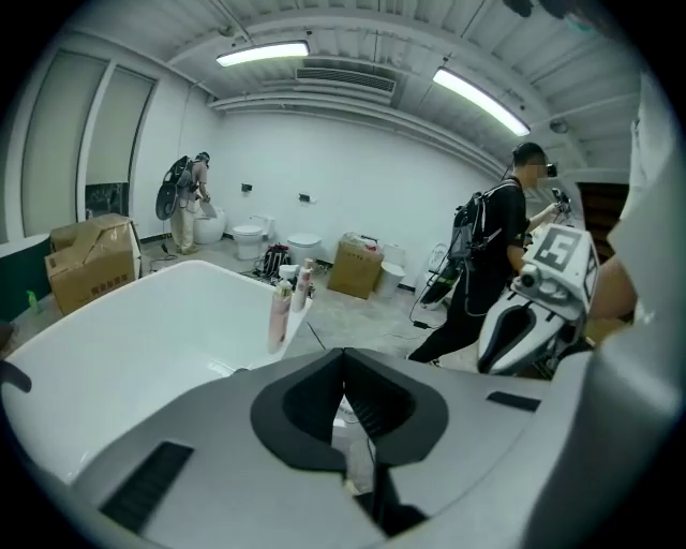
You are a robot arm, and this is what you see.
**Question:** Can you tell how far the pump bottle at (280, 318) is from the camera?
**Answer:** 39.1cm

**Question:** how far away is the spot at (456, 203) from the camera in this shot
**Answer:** 225.3cm

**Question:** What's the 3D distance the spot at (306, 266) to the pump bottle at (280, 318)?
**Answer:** 24.0cm

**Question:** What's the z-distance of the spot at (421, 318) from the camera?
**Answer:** 199.3cm

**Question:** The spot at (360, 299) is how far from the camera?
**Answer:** 208.5cm

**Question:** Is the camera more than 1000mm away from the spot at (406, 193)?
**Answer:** Yes

